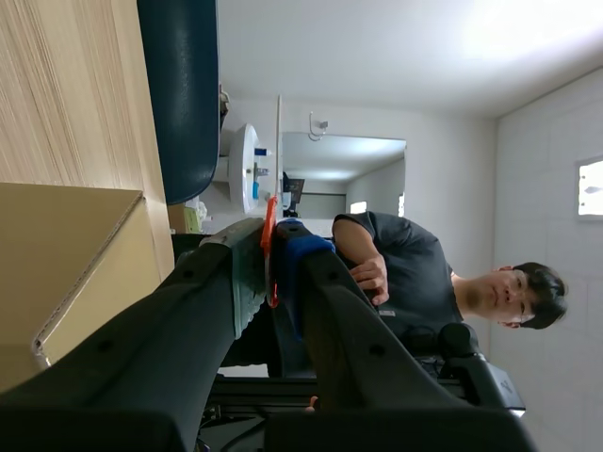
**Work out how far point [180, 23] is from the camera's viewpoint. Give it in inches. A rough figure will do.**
~19 in

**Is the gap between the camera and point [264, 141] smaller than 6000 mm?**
yes

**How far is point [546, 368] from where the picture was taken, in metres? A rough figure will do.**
~2.24 m

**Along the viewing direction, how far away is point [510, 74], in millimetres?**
~2138 mm

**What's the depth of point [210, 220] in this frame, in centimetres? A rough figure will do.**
~259 cm

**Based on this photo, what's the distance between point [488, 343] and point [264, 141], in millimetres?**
~2284 mm

